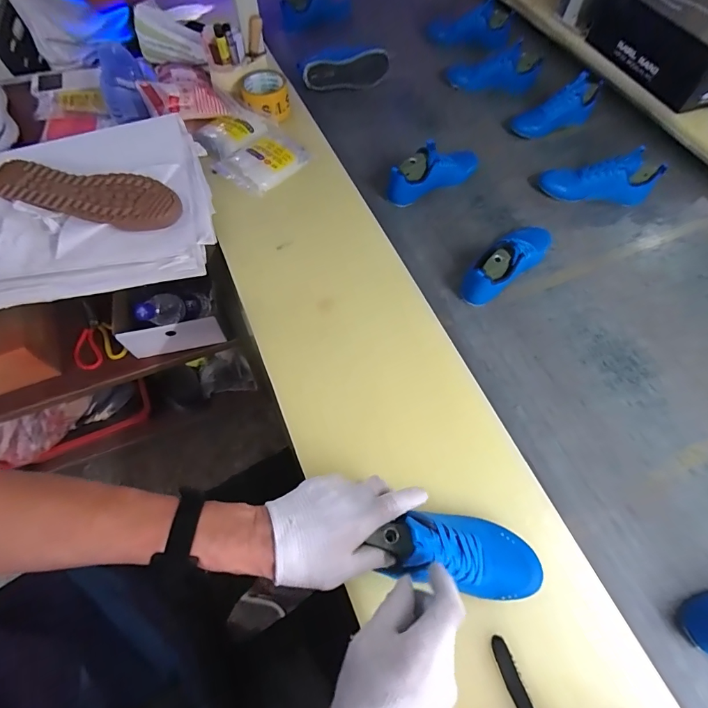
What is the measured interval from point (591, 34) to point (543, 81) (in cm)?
14.2

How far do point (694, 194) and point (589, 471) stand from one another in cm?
75.5

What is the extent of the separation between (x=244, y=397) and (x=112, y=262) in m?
0.663

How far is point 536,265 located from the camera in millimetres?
746

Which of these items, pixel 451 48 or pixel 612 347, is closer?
pixel 612 347

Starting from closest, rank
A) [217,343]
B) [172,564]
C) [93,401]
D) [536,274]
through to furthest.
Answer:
[172,564] < [536,274] < [217,343] < [93,401]

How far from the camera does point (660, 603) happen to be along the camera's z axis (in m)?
0.497

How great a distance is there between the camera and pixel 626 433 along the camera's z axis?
593 mm

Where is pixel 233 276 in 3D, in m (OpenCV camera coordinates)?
(-0.198, -0.126, 0.647)

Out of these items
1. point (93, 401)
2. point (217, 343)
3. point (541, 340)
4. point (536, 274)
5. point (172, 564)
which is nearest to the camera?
point (172, 564)

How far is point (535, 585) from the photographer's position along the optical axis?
42.1cm

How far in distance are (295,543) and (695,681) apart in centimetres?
51.1

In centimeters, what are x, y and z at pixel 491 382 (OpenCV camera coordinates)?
(21.7, 4.6, 62.2)

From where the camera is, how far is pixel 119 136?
2.219 feet

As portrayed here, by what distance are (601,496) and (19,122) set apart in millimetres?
1174

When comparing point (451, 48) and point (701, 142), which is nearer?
point (701, 142)

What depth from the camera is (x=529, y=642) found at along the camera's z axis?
16.35 inches

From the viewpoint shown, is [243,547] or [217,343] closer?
[243,547]

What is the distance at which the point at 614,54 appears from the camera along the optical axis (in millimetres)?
1031

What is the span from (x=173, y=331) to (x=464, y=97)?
3.108ft

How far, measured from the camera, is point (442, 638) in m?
0.295

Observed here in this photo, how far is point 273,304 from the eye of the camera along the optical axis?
2.031 ft

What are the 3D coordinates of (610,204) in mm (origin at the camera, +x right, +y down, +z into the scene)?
(553, -323, 852)
